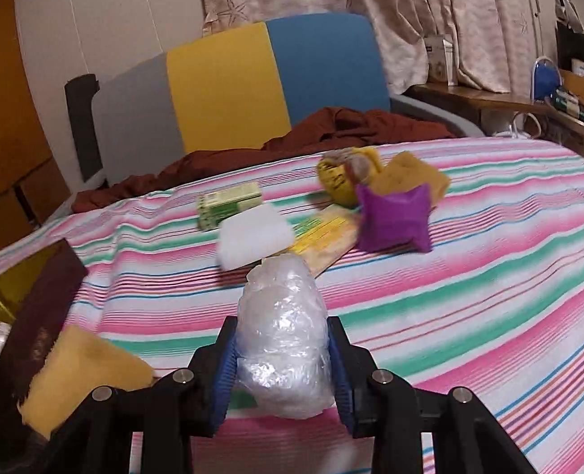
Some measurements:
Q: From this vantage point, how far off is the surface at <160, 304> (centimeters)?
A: 21.0
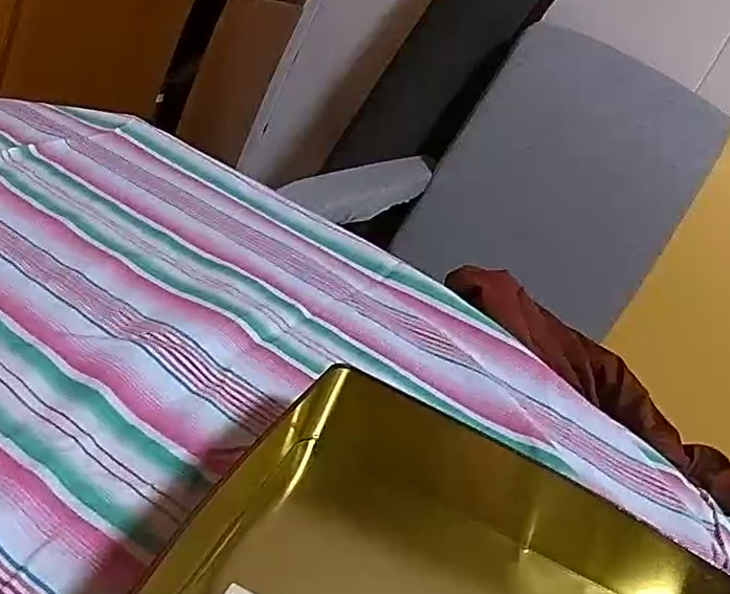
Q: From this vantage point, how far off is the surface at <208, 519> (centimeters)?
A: 21.9
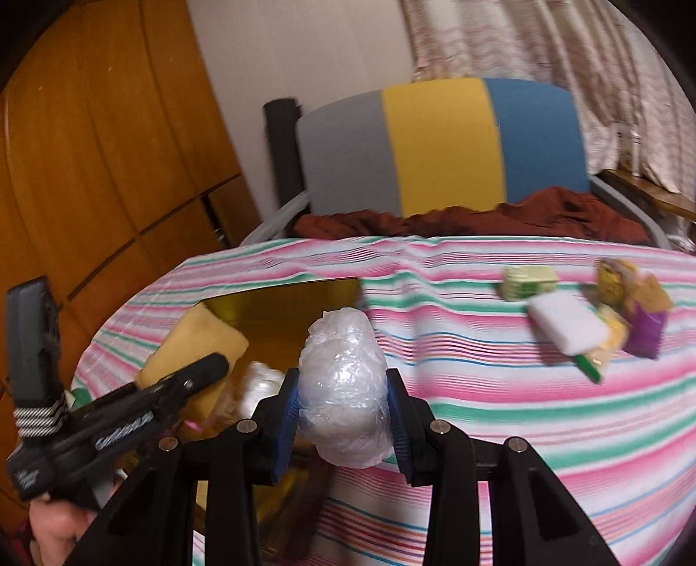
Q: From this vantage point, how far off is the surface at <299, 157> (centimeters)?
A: 105.2
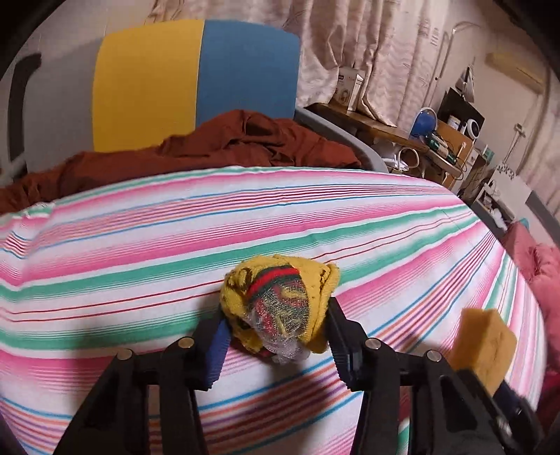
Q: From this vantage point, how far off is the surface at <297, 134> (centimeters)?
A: 47.6
